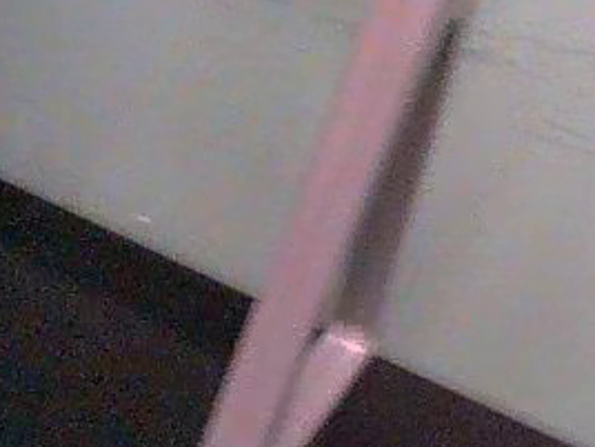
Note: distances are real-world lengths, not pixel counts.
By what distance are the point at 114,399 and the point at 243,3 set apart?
0.203 metres

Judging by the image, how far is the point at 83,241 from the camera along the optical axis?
0.486 meters

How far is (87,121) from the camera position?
49.8cm

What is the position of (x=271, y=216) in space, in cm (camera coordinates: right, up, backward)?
(-1.3, 0.3, -47.4)

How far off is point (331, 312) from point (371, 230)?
53mm

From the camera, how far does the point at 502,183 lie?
1.365ft

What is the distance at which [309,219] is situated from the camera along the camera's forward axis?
0.946ft

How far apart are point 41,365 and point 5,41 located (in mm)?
209

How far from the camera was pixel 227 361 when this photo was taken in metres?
0.419

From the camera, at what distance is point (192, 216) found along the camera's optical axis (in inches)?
19.37

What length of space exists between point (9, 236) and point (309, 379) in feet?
0.593

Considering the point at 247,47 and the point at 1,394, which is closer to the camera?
the point at 1,394

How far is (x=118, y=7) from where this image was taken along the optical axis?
46.9cm

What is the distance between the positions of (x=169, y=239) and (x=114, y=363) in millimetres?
121

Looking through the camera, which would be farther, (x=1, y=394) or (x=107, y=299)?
(x=107, y=299)

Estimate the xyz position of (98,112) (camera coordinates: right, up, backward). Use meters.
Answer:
(-0.109, 0.061, -0.494)

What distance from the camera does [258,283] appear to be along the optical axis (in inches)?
19.25

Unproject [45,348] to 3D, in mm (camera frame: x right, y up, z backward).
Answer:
(-111, -55, -391)

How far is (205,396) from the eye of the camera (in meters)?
0.390

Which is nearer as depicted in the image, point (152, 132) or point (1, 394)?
point (1, 394)

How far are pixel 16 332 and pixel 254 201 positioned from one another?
0.467 ft
